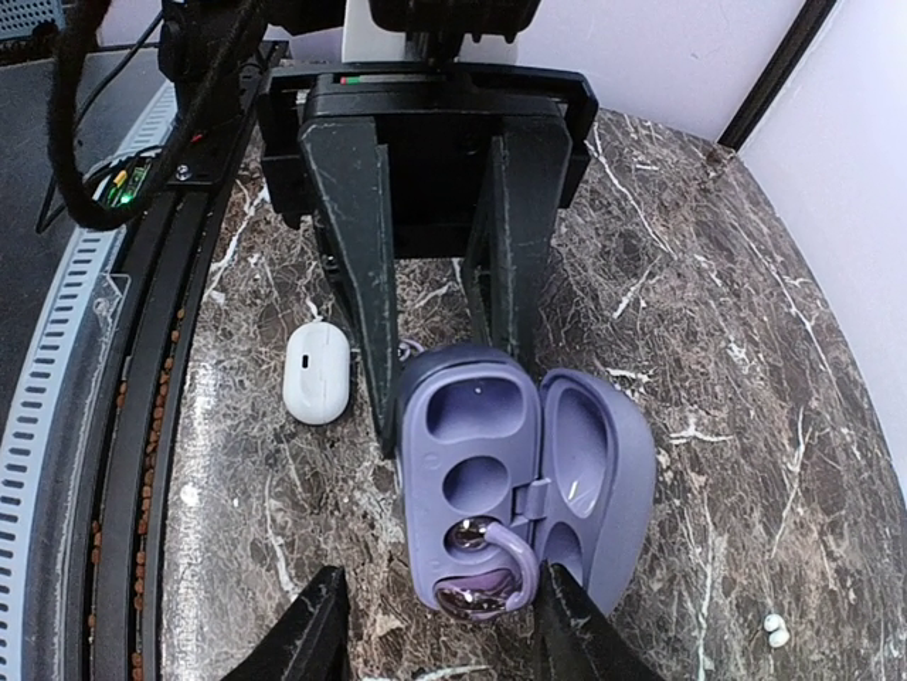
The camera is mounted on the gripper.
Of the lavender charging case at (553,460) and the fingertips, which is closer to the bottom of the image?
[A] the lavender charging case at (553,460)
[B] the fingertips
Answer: [B]
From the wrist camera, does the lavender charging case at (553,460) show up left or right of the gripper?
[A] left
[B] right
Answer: [B]
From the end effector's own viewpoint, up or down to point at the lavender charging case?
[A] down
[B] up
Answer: [B]
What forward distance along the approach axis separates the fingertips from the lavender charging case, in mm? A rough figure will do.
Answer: 12 millimetres
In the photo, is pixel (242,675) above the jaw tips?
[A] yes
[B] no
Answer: [B]
